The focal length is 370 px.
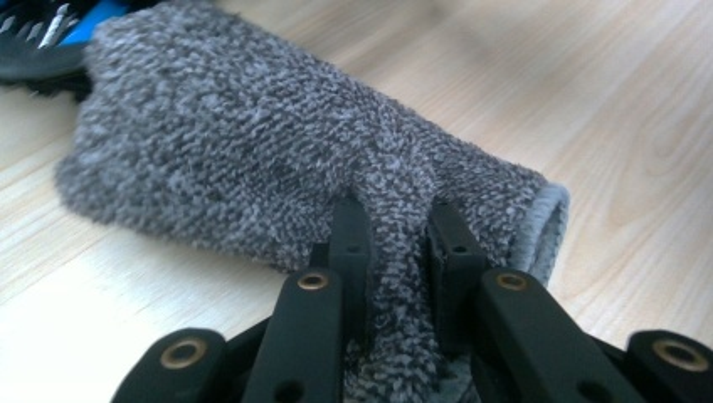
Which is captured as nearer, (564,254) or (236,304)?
(236,304)

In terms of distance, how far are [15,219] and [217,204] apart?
7.3cm

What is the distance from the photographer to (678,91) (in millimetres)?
197

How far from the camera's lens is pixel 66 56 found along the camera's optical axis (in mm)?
93

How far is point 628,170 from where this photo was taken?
16.9cm

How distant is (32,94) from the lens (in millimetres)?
123

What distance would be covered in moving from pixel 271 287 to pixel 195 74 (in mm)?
62

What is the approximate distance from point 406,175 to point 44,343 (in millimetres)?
110

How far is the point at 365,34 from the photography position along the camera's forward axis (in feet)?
0.535

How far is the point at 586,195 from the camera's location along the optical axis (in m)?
0.159

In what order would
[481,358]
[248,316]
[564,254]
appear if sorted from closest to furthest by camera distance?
1. [481,358]
2. [248,316]
3. [564,254]

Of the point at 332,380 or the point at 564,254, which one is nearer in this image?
the point at 332,380

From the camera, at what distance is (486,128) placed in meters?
0.160

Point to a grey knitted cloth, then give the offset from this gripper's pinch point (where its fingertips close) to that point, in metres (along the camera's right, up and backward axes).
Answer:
[234, 143], offset (-0.039, 0.021, 0.026)

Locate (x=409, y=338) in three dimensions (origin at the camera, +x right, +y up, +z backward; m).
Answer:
(0.011, -0.029, -0.077)

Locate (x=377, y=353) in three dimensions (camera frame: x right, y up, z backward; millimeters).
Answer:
(4, -32, -77)

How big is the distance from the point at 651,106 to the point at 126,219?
238 mm

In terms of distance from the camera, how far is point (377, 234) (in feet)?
0.280
